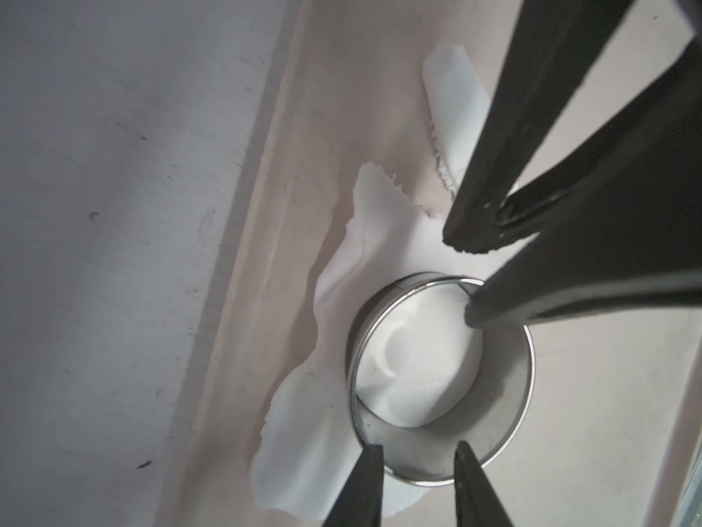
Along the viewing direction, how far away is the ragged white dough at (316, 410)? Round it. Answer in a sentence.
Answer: The camera is 0.13 metres from the ragged white dough at (316, 410).
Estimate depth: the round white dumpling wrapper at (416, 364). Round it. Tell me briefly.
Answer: Somewhere near 0.13 metres.
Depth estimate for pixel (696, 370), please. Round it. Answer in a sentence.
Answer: That's 0.15 metres.
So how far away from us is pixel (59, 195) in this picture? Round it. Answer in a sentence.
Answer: I'd estimate 0.11 metres.
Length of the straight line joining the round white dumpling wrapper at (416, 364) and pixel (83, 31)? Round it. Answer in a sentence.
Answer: I'd say 0.16 metres.
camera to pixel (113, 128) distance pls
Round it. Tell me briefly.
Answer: About 0.11 metres from the camera.
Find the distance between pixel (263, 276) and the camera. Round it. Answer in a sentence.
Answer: I'd say 0.12 metres.
